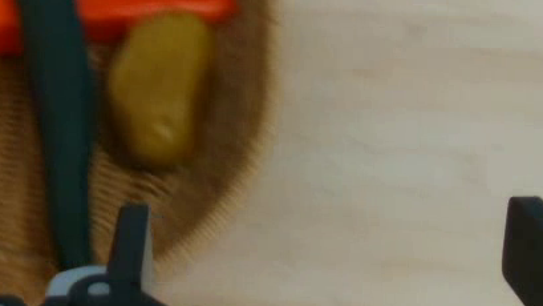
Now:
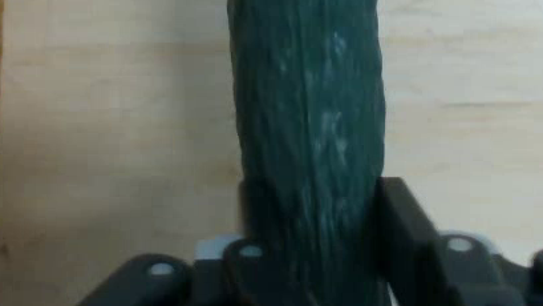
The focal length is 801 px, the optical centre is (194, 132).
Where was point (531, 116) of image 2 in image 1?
[523, 63]
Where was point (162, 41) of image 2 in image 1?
[333, 15]
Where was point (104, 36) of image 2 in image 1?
[302, 10]
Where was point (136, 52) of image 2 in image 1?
[319, 18]
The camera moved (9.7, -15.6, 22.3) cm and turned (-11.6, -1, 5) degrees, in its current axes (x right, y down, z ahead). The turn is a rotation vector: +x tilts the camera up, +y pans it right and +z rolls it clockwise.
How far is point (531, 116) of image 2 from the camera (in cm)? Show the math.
In image 1: (523, 63)
Lens distortion: small
With the camera's turn undone = (523, 63) rotated by (11.6, 1, -5) degrees = (539, -138)
Shift in y = -138 - 116 = -254 px
Pixels from centre = -138 - 132 = -270 px
Depth = (focal length * move down - pixels from centre * move ahead) / shift = (801 * (-15.6) - (-270) * 22.3) / (-254) = (-12495.6 - (-6021)) / (-254) = -6474.6 / (-254) = 25.5 cm
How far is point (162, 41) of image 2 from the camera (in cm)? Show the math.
In image 1: (333, 15)
Lens distortion: small
With the camera's turn undone = (333, 15) rotated by (11.6, 1, -5) degrees = (337, -172)
Shift in y = -172 - 41 = -213 px
Pixels from centre = -172 - 132 = -304 px
Depth = (focal length * move down - pixels from centre * move ahead) / shift = (801 * (-15.6) - (-304) * 22.3) / (-213) = (-12495.6 - (-6779.2)) / (-213) = -5716.4 / (-213) = 26.8 cm
